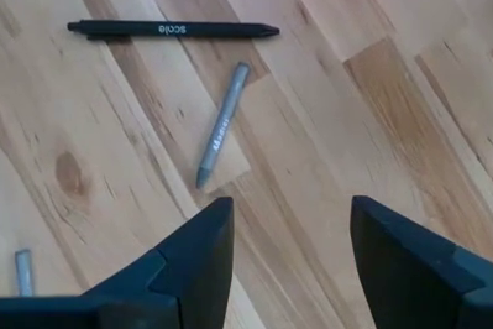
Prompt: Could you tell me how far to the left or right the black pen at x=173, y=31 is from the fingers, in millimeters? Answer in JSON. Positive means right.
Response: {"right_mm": -70}

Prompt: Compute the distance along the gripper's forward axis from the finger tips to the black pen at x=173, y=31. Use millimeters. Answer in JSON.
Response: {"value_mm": 186}

